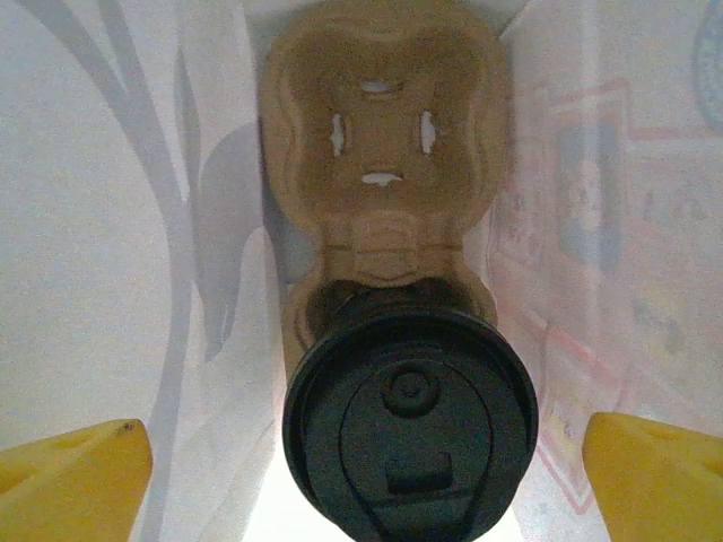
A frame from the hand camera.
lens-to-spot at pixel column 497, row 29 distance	18.2 centimetres
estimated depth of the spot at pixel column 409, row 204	20.7 centimetres
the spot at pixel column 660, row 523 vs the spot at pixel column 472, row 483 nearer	the spot at pixel column 660, row 523
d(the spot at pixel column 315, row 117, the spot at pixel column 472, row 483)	16.2 centimetres
